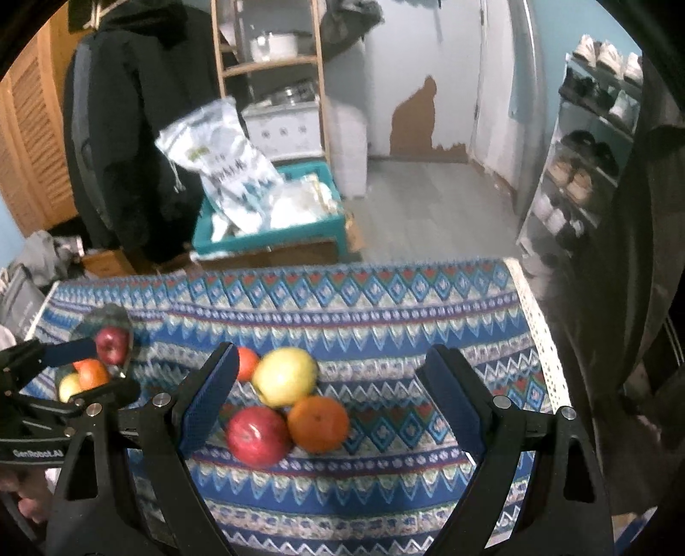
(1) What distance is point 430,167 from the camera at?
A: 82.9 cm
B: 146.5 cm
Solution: B
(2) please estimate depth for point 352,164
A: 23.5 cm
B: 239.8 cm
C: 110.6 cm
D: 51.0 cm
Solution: C
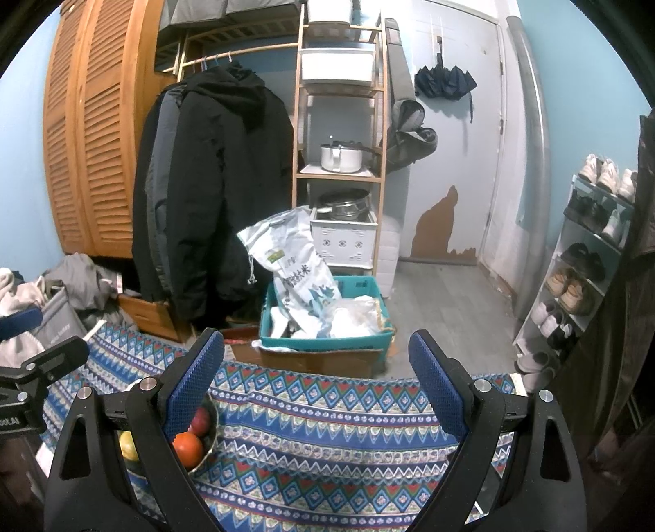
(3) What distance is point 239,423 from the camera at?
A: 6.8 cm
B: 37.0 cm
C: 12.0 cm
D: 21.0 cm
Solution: B
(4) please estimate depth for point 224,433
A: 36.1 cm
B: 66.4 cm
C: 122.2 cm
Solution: A
